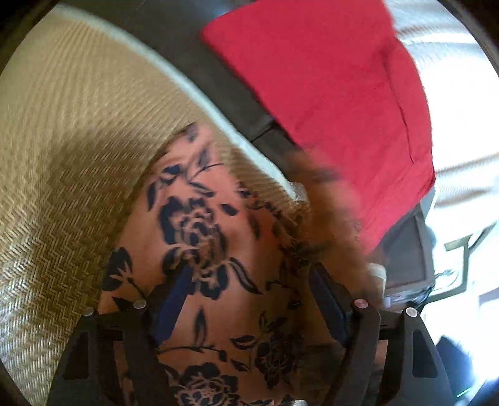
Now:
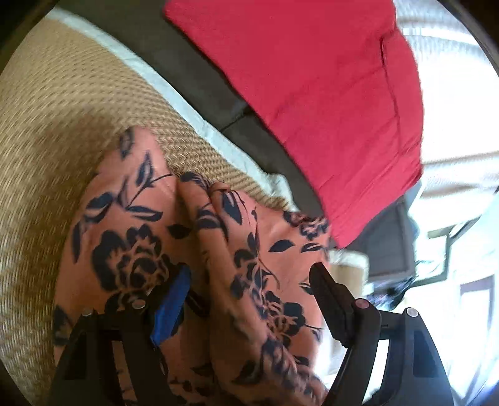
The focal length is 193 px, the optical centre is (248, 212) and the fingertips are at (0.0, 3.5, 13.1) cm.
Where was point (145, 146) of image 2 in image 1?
[205, 137]
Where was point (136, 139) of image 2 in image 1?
[199, 130]
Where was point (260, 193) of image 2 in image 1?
[286, 197]
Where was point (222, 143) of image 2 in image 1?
[253, 152]
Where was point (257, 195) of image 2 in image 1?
[283, 198]
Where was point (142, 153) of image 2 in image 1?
[203, 142]
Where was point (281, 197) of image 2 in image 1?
[304, 201]
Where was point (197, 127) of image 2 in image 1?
[232, 137]
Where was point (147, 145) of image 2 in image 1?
[207, 137]
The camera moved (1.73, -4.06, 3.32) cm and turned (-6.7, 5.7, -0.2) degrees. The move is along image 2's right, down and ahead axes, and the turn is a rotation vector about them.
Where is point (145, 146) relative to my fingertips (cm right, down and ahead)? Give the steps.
Match in image 1: (205, 137)
Lens distortion: noticeable, but triangulation still works here
Without the rotation = (205, 137) rotated by (6.7, -5.7, 0.2) degrees = (182, 107)
Shift in y = 107 - 146 = -39 px
Pixels from centre = 107 - 212 = -105 px
Depth = (focal length × move down - pixels from centre × move ahead) / shift = (193 × (-4.06) - (-105) × 3.32) / (-39) = (-783.58 - (-348.6)) / (-39) = -434.98 / (-39) = 11.2 cm
Right of the camera ≈ -7.0 cm
Down from the camera ≈ -4.5 cm
Offset = (right, down, depth) - fingertips = (-7.0, -4.5, 11.2) - (0.0, 3.5, 13.1) = (-7.0, -8.0, -1.9) cm
Would the fingertips close on that exact spot? no
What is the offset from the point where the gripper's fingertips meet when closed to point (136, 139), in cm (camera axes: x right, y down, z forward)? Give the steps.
Match in image 1: (199, 130)
Lens distortion: too large to triangulate
Depth by eye ≈ 11.4 cm
Right of the camera ≈ -8.1 cm
Down from the camera ≈ -5.2 cm
Offset = (right, down, depth) - fingertips = (-8.1, -5.2, 11.4) - (0.0, 3.5, 13.1) = (-8.1, -8.7, -1.7) cm
Would the fingertips close on that exact spot? no
